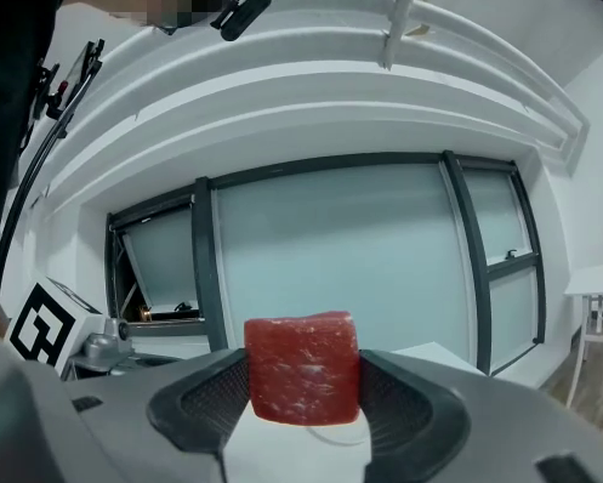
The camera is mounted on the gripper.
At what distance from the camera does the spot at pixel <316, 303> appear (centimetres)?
99.2 centimetres
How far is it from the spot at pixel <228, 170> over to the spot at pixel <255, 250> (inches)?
20.2 inches
